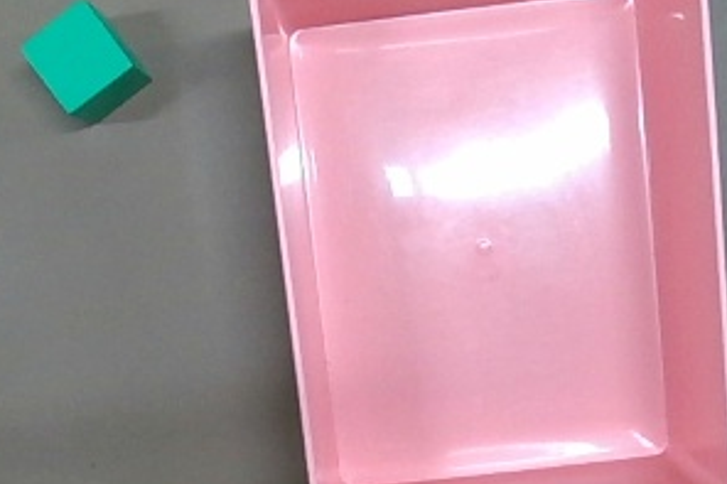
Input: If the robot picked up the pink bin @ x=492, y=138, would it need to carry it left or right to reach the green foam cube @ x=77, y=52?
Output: left
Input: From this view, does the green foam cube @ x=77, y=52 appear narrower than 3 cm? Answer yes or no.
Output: no
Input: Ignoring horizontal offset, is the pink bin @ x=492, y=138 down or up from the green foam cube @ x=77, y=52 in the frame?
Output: down
